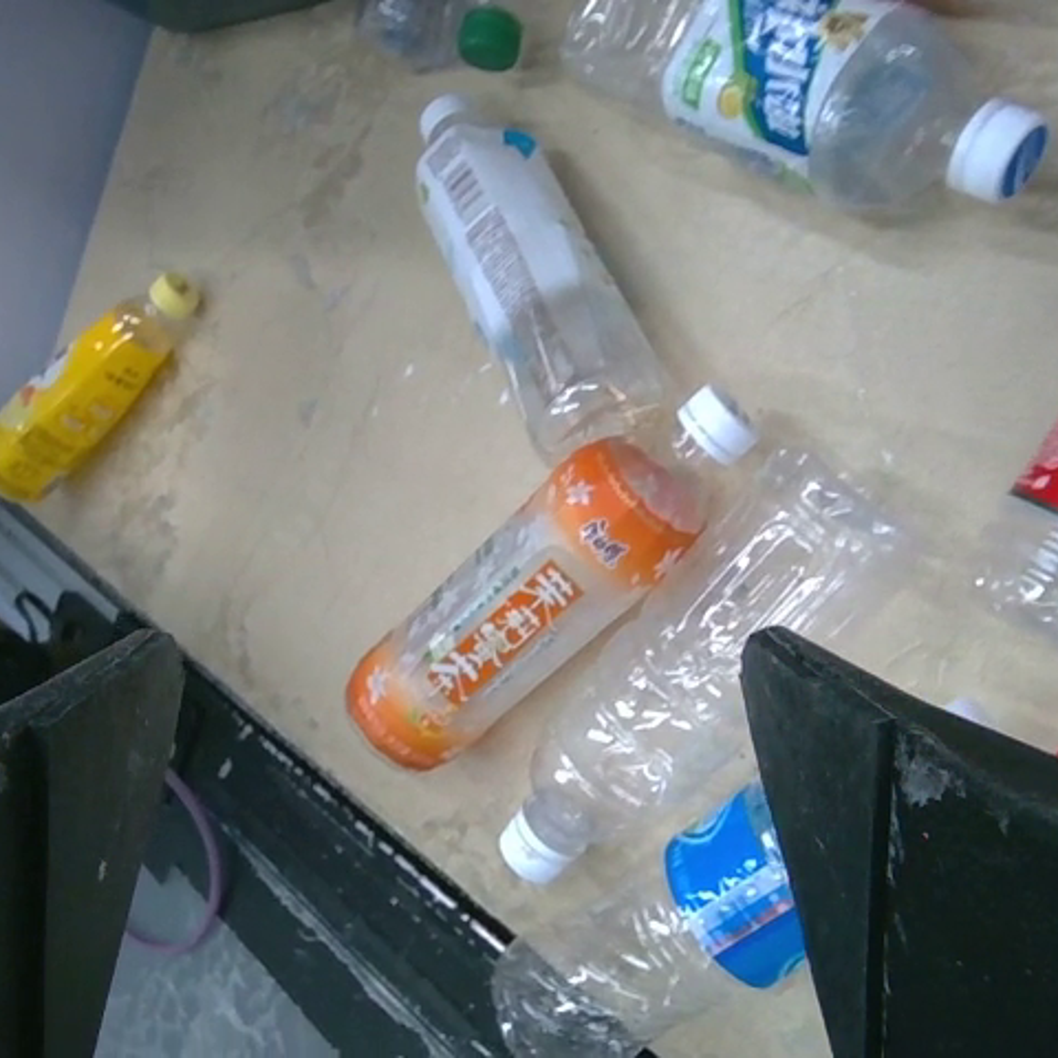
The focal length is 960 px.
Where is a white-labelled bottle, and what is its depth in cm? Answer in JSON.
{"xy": [545, 303], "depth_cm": 39.9}
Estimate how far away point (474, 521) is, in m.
0.489
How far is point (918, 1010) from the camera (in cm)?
9.2
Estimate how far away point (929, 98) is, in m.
0.316
